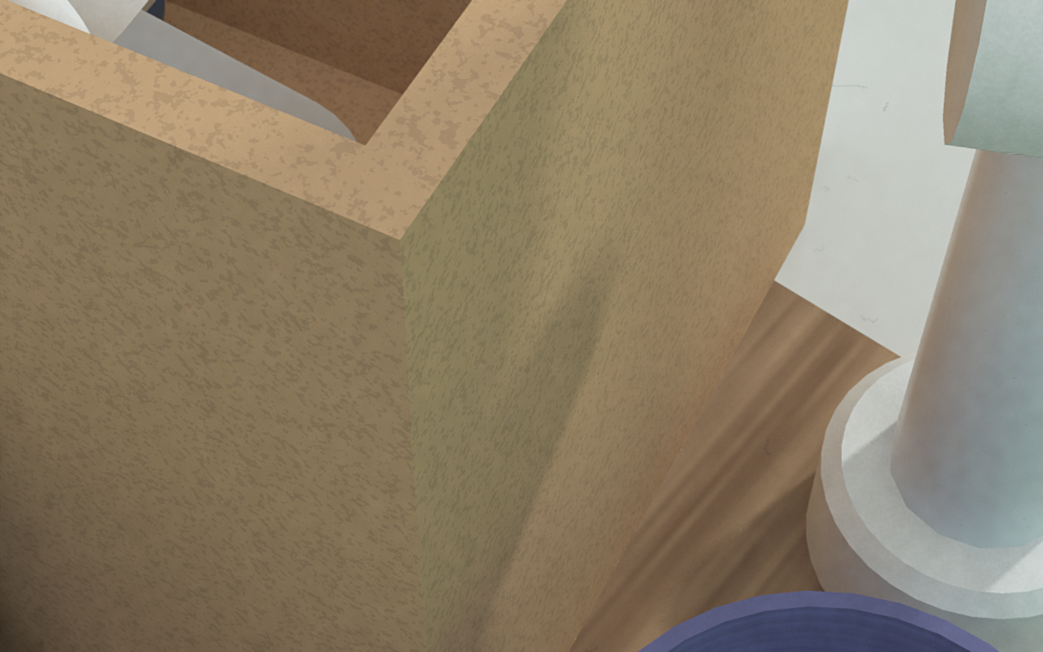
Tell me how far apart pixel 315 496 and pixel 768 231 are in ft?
0.658

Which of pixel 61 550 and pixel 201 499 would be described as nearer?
pixel 201 499

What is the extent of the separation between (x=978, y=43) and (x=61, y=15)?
0.141 meters

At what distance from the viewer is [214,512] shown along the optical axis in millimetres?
342

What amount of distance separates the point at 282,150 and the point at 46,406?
10.1 centimetres

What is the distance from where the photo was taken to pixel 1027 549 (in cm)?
44.1

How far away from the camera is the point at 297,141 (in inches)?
10.34

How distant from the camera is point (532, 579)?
399 millimetres

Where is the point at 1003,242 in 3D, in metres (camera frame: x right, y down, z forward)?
(0.086, -0.015, 0.368)

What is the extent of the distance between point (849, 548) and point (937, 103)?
165 millimetres

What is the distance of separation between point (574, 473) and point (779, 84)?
0.098 m

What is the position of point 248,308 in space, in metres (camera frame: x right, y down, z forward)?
(-0.038, -0.002, 0.285)

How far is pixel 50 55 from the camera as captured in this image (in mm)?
271

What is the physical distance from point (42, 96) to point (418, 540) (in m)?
0.091

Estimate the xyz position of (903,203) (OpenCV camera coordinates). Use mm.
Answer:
(101, -32, 542)

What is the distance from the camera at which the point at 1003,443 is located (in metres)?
0.409

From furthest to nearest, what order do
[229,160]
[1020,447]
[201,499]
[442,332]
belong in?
1. [1020,447]
2. [201,499]
3. [442,332]
4. [229,160]

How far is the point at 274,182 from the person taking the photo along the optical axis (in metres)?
0.259

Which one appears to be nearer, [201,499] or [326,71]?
[201,499]

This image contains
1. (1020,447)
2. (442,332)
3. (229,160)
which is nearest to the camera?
(229,160)

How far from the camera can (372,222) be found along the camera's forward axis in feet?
0.837

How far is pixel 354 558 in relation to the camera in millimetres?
330

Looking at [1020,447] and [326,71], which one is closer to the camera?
[1020,447]
